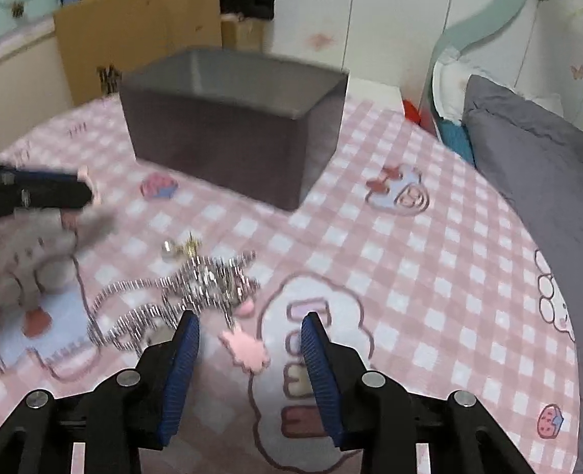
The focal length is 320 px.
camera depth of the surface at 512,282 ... 178 millimeters.
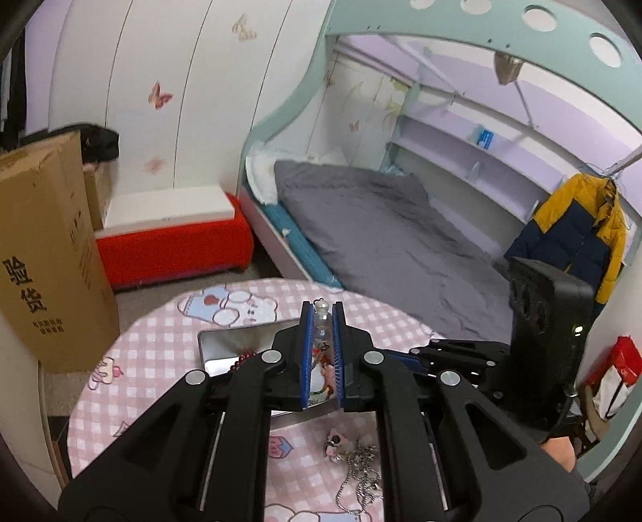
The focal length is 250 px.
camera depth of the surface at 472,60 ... 1122 millimeters.
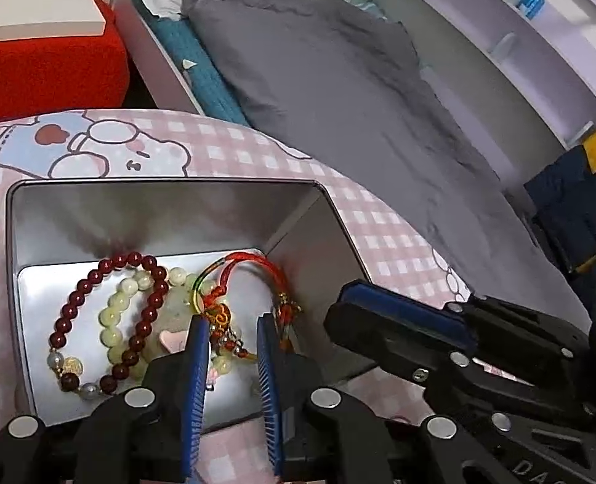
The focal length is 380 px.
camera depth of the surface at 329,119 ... 818 millimeters.
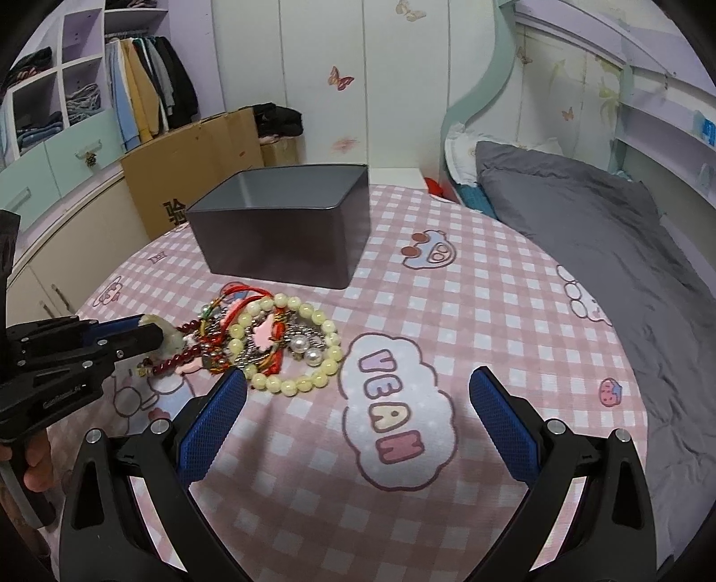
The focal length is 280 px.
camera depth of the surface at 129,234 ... 768 millimeters.
